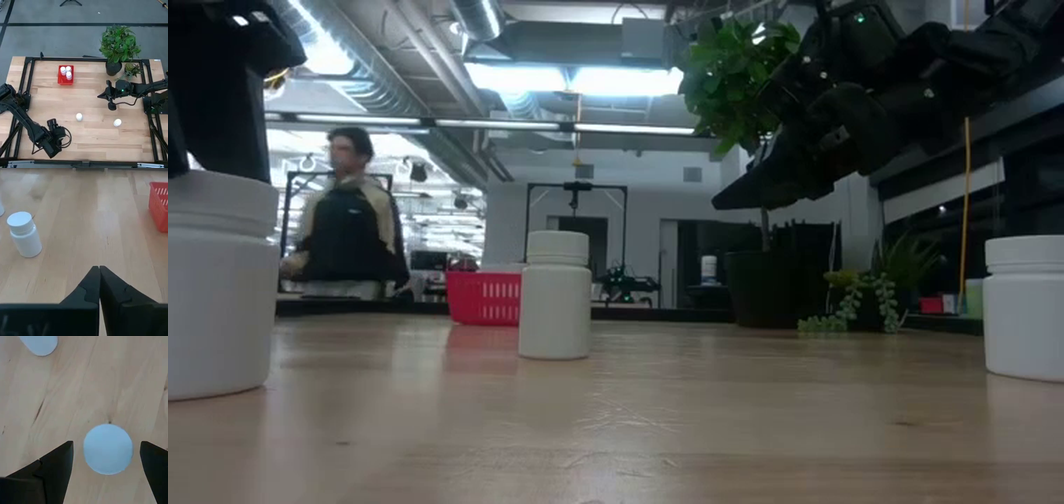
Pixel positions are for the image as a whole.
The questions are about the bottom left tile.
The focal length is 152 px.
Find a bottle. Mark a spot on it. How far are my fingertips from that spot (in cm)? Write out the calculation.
Where the fingertips would meet: at (102, 448), depth ≈ 11.0 cm
Bottle: at (108, 449), depth ≈ 10.3 cm
Forward = object depth − fingertip depth = 10.3 − 11.0 = -0.7 cm
Right of the fingertips ≈ 0.3 cm
Down from the fingertips ≈ 0.0 cm
Distance = √(forward² + right² + down²) = √((-0.7)² + 0.3² + 0.0²) = 0.8 cm
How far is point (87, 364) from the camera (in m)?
0.18
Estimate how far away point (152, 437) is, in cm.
16.8
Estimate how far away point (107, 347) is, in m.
0.18
